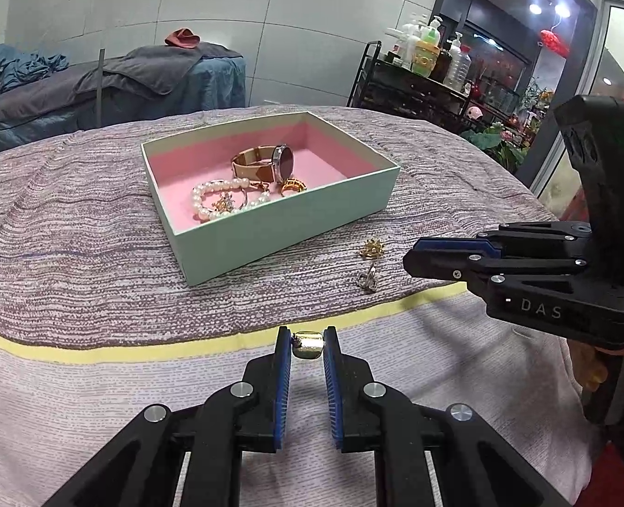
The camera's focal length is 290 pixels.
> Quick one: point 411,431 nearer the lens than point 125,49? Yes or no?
yes
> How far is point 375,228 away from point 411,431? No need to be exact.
208 mm
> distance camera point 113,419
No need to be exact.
104 mm
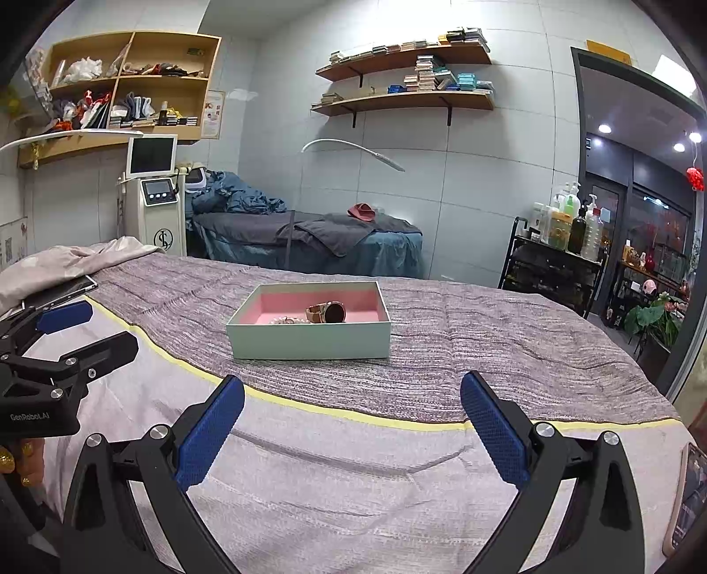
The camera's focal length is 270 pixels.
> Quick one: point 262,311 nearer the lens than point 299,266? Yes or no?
yes
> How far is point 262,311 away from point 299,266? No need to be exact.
665 mm
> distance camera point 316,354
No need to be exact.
319 mm
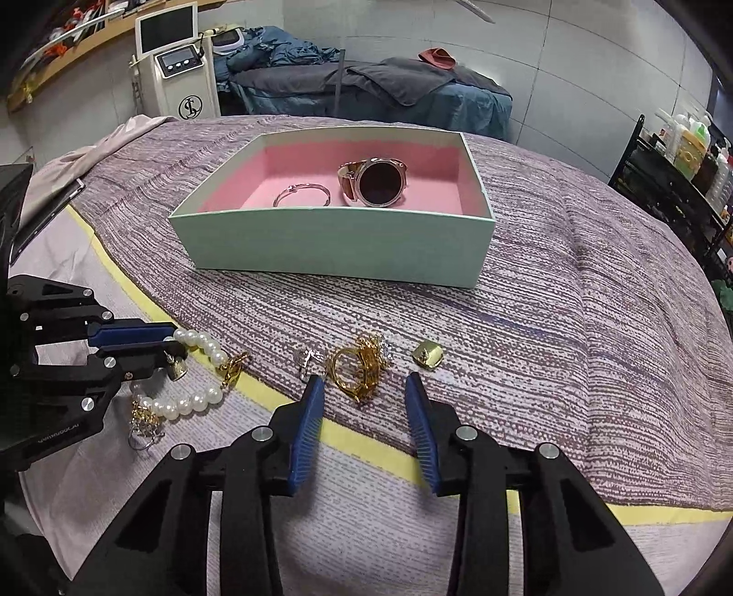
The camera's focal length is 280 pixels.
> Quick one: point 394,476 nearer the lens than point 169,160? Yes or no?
yes
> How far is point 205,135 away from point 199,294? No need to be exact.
415 mm
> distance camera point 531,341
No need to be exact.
135 mm
